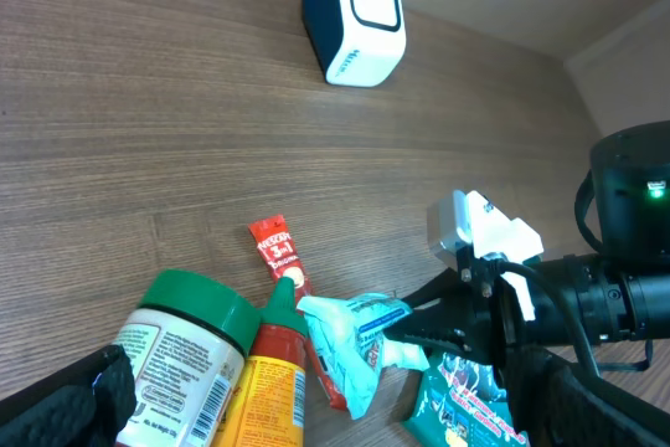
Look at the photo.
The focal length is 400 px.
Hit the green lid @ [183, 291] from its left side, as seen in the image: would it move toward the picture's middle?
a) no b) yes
b
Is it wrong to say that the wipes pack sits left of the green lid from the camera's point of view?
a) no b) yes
b
